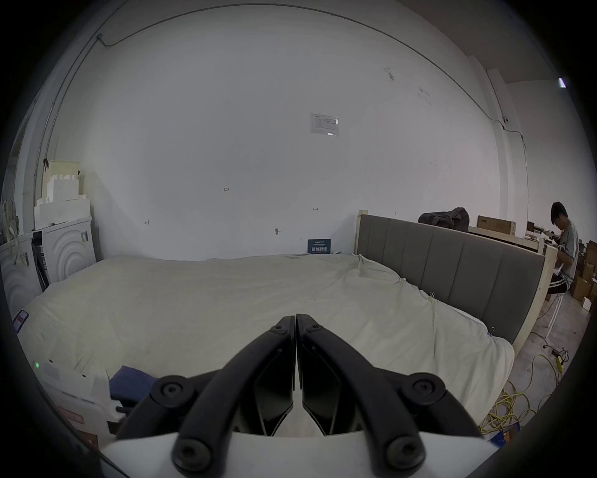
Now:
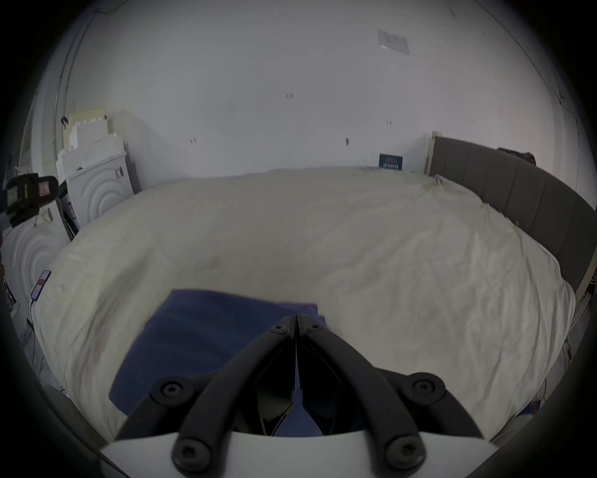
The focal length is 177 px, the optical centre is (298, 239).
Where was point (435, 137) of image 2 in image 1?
[361, 215]
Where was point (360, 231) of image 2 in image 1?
[247, 335]
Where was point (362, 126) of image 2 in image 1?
[290, 216]
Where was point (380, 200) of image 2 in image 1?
[281, 299]
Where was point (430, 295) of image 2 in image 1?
hidden
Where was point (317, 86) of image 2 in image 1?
[250, 181]
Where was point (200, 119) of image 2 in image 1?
[153, 204]
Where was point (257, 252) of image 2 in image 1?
[172, 347]
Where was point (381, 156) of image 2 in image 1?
[310, 241]
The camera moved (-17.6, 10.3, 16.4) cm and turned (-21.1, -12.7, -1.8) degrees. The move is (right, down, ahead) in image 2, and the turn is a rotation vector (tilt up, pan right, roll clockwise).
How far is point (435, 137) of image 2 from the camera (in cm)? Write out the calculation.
Same point in image 1: (361, 215)
Lens distortion: too large to triangulate
Estimated depth ≈ 78.4 cm
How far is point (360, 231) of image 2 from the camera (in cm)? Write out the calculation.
Same point in image 1: (247, 335)
Lens distortion: too large to triangulate
Estimated depth ≈ 36.6 cm
